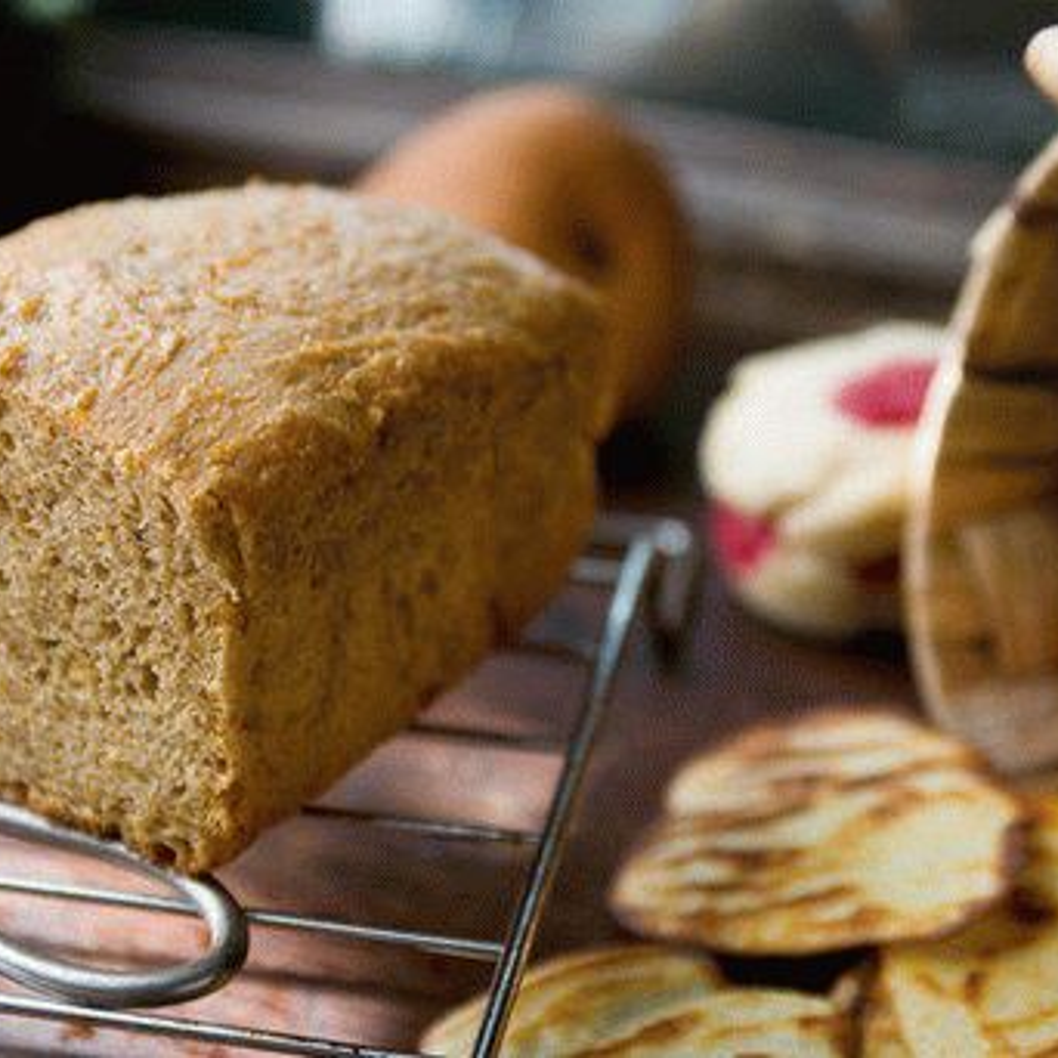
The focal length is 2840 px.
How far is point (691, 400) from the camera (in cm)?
82.7
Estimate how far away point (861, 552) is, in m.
0.661
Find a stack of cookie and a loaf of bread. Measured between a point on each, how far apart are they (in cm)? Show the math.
Stack of cookie: at (818, 474), depth ≈ 65.9 cm
Loaf of bread: at (187, 496), depth ≈ 50.2 cm
Offset across the image ≈ 13.2 cm
Depth offset = 65.9 − 50.2 = 15.7 cm
Distance = √(offset across the image² + depth offset²) = √(13.2² + 15.7²) = 20.5 cm
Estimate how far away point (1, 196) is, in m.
0.820
